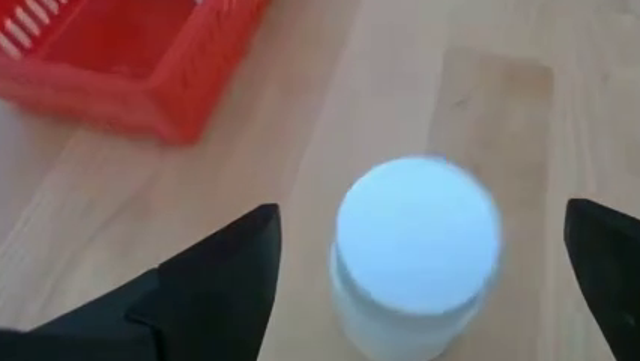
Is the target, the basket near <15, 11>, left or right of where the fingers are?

Left

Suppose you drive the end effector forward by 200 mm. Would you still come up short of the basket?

No

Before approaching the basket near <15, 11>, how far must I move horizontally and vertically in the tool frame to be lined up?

162 mm to the left, 34 mm up

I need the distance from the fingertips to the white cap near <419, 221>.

About 6 mm

